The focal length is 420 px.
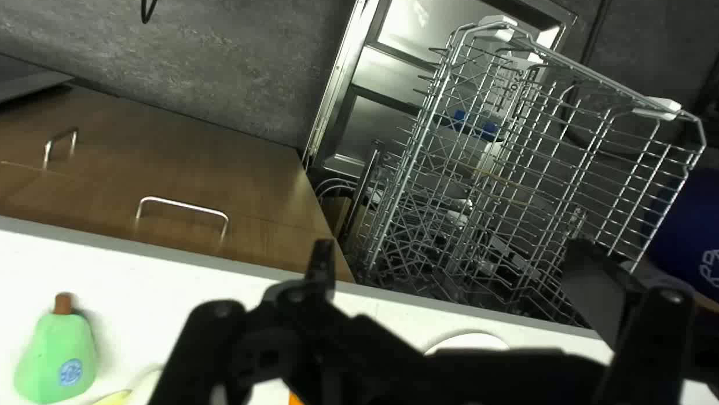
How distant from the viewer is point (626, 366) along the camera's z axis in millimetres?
81

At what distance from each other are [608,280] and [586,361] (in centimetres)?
4.5

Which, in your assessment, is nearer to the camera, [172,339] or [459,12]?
[172,339]

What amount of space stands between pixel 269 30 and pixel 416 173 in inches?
27.62

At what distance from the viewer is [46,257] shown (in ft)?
1.342

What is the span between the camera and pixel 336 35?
1.252 meters

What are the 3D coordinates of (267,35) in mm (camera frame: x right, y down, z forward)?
(-263, -478, 1213)

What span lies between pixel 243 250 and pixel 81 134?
0.424m

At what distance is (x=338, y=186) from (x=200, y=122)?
15.91 inches

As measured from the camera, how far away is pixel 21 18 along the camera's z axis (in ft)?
3.509

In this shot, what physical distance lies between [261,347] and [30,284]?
420mm

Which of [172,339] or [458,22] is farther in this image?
[458,22]

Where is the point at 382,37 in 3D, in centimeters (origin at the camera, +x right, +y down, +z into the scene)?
(5.9, -41.7, 107.4)

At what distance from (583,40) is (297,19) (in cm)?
95.2

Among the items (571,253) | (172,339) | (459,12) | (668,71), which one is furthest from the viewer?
(668,71)

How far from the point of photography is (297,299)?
11.4 cm

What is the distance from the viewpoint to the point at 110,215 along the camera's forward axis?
20.28 inches

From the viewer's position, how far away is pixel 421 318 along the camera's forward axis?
545mm

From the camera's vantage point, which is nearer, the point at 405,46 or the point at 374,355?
the point at 374,355

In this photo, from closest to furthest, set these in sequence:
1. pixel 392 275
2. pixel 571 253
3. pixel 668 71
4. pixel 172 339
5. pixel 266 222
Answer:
pixel 571 253
pixel 172 339
pixel 266 222
pixel 392 275
pixel 668 71

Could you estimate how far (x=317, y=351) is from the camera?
0.097 metres

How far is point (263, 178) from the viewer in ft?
2.809

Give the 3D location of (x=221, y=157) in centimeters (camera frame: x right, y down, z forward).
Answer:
(-28.8, -9.3, 88.7)
